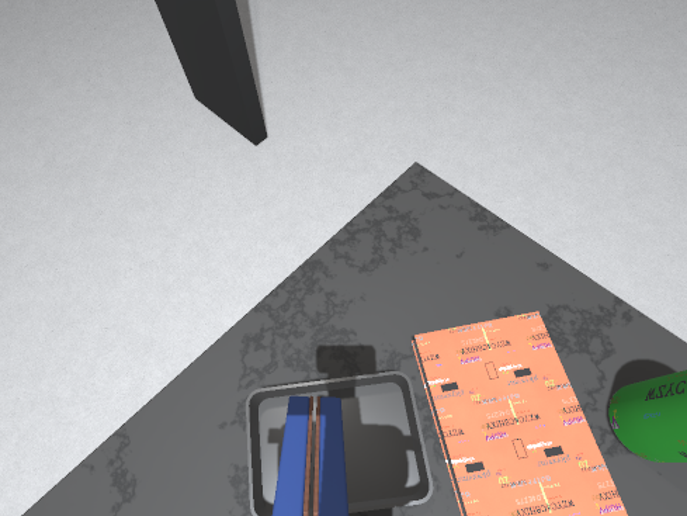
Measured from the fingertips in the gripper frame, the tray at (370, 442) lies 5 centimeters right, 20 centimeters down and 21 centimeters forward.
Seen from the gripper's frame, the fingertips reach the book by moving 18 centimeters right, 18 centimeters down and 20 centimeters forward.
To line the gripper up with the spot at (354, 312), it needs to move 4 centimeters right.
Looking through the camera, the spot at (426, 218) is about 48 centimeters away.
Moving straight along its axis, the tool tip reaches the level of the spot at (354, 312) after 31 centimeters.
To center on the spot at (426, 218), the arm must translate right.
